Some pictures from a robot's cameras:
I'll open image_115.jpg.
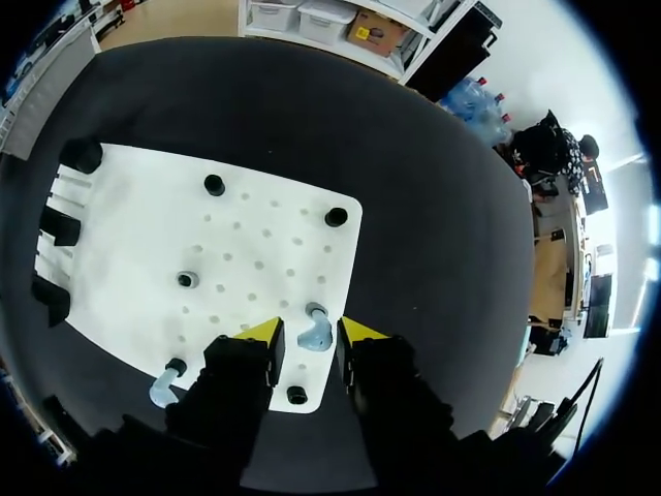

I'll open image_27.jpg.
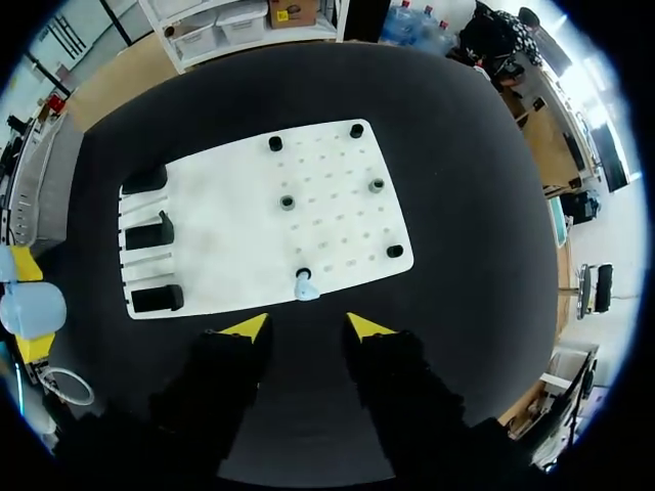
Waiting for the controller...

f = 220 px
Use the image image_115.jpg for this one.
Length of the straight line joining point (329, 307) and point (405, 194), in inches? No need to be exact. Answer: About 4 inches
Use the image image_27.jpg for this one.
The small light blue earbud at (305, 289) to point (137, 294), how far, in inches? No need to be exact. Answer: About 6 inches
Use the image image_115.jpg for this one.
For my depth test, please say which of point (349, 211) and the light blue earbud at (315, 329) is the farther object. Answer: Point (349, 211)
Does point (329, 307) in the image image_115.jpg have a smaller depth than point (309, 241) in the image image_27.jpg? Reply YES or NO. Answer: YES
